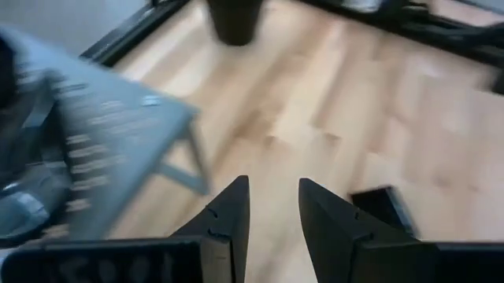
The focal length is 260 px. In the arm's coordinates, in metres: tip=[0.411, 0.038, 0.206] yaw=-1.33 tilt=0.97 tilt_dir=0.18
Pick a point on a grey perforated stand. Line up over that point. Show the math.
Grey perforated stand: pixel (87, 149)
Spot straight below the gripper: (247, 269)
Offset right in the image ~ -0.110 m
Offset up in the image ~ 0.038 m
Image right, in the arm's axes = (cos(yaw), sin(yaw)) = (cos(-1.33), sin(-1.33)) = (0.238, -0.971)
Image up, in the arm's axes = (-sin(yaw), cos(yaw)) = (0.971, 0.238)
Move = offset right * image right + offset up * image up = -0.110 * (0.238, -0.971) + 0.038 * (0.971, 0.238) = (0.011, 0.116) m
Goal = tip + move = (0.411, 0.038) + (0.011, 0.116) = (0.422, 0.154) m
Length of the move = sqrt(0.011**2 + 0.116**2) = 0.117 m
Lined up before the move (within 0.02 m)? 0.117 >= 0.02, so no
